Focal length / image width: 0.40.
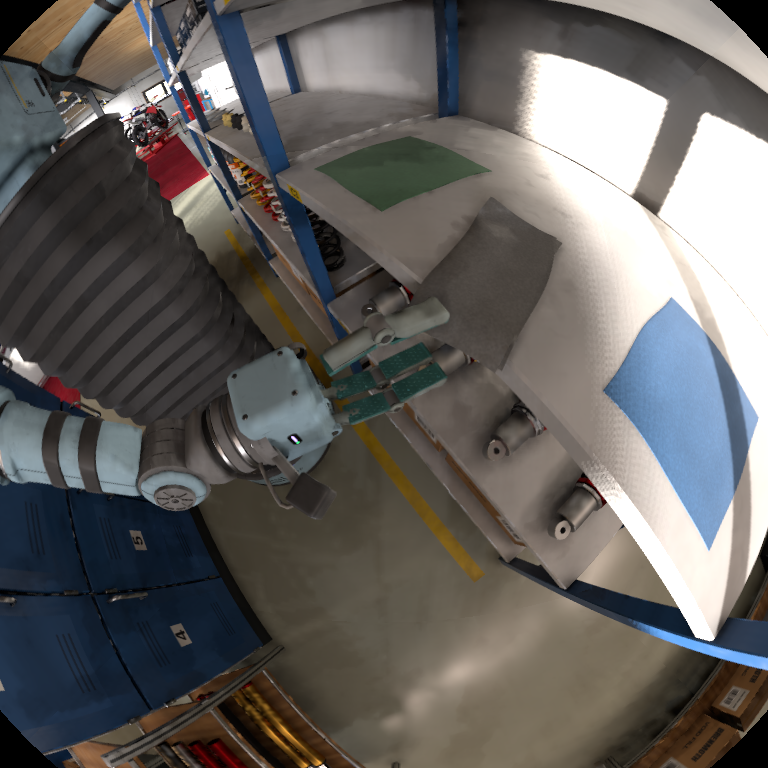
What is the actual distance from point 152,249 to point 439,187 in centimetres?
41.4

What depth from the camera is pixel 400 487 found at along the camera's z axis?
1.084 meters

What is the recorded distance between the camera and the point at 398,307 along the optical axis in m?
0.682

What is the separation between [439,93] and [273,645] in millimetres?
1831

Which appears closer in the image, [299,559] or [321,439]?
[321,439]

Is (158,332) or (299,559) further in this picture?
(299,559)

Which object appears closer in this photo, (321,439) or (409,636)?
(321,439)

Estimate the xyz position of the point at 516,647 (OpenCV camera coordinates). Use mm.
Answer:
(499, 992, 759)

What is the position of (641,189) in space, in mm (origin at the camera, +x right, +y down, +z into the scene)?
(444, -335, 310)

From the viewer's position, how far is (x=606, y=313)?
9.24 inches

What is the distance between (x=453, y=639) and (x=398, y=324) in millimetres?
1177

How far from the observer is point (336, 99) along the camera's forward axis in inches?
25.80

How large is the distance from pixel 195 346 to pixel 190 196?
3.389 m

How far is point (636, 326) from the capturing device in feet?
0.740

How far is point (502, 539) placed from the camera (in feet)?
2.757

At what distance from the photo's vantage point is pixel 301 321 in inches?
57.29

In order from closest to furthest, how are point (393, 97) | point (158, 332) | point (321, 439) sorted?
1. point (321, 439)
2. point (158, 332)
3. point (393, 97)

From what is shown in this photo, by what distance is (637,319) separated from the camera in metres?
0.229

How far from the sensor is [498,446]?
51.4cm

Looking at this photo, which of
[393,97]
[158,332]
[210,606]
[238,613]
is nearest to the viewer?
[158,332]

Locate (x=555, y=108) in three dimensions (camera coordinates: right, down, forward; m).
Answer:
(0.317, -0.508, 0.329)

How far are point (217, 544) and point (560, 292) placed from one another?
1415 mm

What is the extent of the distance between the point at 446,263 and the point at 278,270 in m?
1.408
